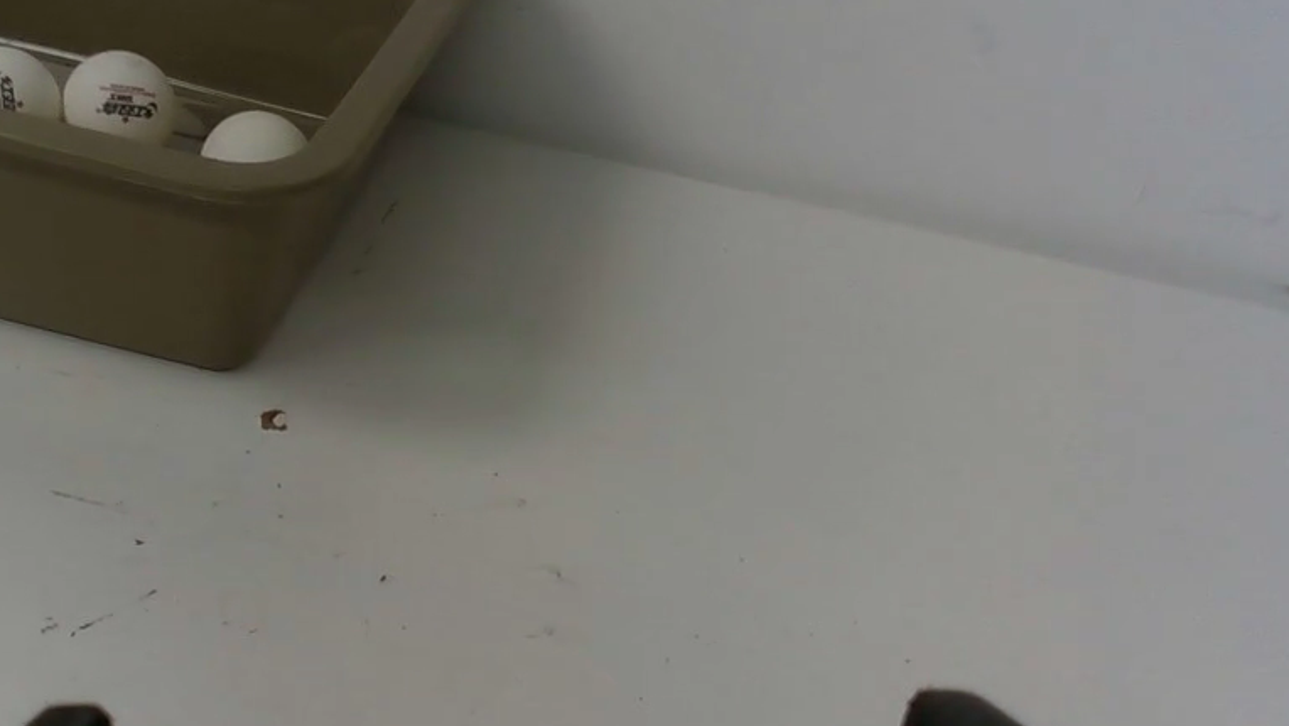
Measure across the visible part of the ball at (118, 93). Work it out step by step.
Real size ≈ 3.8 cm
Edge pixels: (68, 81), (177, 107)
Apparent size = √((177 - 68)² + (107 - 81)²) = 112 px
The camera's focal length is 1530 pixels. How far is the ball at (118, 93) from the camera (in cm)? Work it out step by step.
Depth = focal length · real size / apparent size = 1530 · 3.8 / 112 = 51.9 cm
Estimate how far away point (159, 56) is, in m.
0.615
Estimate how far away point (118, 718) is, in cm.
37.9
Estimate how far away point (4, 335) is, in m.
0.483
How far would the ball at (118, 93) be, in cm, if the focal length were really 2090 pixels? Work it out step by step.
Depth = focal length · real size / apparent size = 2090 · 3.8 / 112 = 70.9 cm
